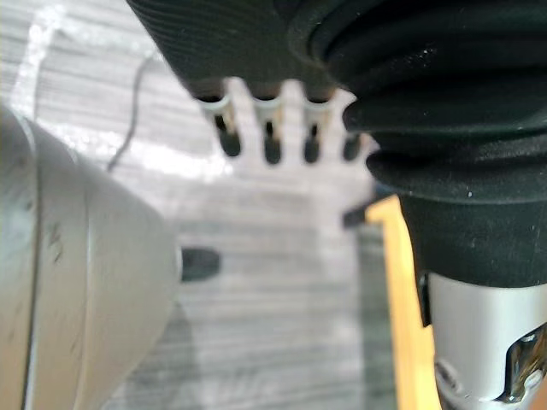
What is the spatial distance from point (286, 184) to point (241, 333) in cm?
34.4

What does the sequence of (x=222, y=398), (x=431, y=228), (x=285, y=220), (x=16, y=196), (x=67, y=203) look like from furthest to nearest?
(x=285, y=220) > (x=222, y=398) > (x=67, y=203) > (x=16, y=196) > (x=431, y=228)

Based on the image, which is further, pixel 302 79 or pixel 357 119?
pixel 302 79

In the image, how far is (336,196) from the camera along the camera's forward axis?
667 millimetres

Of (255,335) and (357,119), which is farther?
(255,335)

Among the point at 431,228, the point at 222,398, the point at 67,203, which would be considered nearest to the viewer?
the point at 431,228

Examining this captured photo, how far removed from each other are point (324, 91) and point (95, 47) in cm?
66.0

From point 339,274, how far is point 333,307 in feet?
0.255

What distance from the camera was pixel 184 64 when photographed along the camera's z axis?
93mm

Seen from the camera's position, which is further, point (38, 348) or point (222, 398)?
point (222, 398)

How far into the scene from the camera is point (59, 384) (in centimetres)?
10.4

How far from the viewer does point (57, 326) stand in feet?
0.332

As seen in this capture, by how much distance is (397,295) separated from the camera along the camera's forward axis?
459 mm

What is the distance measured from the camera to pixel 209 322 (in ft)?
1.624

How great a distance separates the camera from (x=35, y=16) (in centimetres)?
51.0

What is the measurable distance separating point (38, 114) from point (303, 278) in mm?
615

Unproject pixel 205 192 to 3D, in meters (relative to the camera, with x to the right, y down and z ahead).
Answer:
(-0.160, -0.046, 0.549)

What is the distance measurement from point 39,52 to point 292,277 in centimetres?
68.9

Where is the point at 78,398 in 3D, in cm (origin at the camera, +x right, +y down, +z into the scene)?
(-9.5, 8.7, 12.0)

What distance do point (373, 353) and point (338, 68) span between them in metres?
0.671

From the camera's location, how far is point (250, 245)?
558mm

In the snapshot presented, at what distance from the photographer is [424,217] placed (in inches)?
2.72

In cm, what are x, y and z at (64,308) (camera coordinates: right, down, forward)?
(-8.8, 3.8, 10.5)
